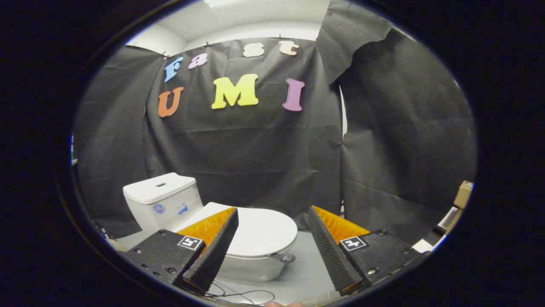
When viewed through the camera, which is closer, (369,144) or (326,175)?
(369,144)

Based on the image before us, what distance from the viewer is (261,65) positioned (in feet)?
3.208

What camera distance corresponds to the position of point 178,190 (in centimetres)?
46.5

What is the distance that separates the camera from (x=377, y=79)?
0.448 m

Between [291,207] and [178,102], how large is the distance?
156.5cm

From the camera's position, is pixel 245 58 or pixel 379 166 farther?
pixel 245 58

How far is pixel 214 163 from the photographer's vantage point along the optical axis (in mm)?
1106

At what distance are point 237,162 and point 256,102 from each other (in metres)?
0.584

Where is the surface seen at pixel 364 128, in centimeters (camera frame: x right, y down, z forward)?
(52.4, -18.1, 68.3)

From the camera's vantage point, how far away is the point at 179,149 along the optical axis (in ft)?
3.425

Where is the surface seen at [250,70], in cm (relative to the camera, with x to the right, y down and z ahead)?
(-23.0, -86.7, 97.5)

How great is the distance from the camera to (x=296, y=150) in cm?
111.3

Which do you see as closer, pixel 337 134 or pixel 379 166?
pixel 379 166

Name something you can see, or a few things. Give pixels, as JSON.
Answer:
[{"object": "cardboard box", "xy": [463, 194]}, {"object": "white tank", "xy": [161, 200]}, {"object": "grey floor", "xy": [304, 273]}, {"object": "small white toilet", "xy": [238, 266]}]

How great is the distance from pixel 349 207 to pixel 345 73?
3.488 ft

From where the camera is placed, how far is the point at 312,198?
3.592 ft

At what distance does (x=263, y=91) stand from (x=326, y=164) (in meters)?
0.851

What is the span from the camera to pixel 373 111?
0.577 metres
